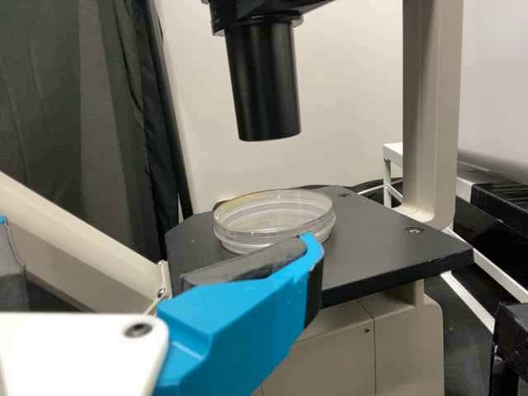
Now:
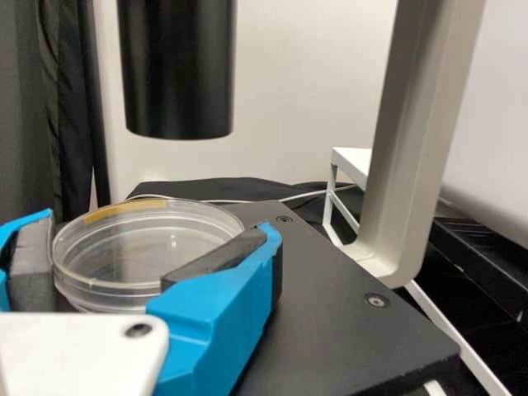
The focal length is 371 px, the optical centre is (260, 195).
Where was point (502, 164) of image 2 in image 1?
[516, 126]
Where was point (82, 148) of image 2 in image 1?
[168, 180]
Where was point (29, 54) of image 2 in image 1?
[123, 110]
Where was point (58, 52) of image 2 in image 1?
[143, 104]
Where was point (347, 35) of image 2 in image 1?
[384, 44]
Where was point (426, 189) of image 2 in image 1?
[446, 150]
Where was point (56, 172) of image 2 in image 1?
[150, 203]
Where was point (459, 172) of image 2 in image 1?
[487, 139]
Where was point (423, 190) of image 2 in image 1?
[443, 152]
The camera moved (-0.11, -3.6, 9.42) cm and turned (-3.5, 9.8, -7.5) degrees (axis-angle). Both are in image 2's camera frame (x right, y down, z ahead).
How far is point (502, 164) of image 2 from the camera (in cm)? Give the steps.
In image 1: (516, 126)
Lens distortion: small
With the camera's turn undone = (516, 126) rotated by (3.5, -9.8, 7.5) degrees = (441, 137)
Parallax in x = 441 - 502 = -61 px
Pixels from centre = 441 - 260 = 181 px
Depth = (focal length × move right - pixels from centre × move ahead) / parallax = (371 × (-0.11) - 181 × 9.42) / (-61) = (-40.81 - 1705.02) / (-61) = -1745.83 / (-61) = 28.6 cm
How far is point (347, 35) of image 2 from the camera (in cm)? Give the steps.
In image 1: (384, 44)
Lens distortion: small
With the camera's turn undone = (384, 44) rotated by (3.5, -9.8, 7.5) degrees = (338, 38)
Parallax in x = 338 - 347 = -9 px, too small to triangulate
Depth ≈ 83.8 cm
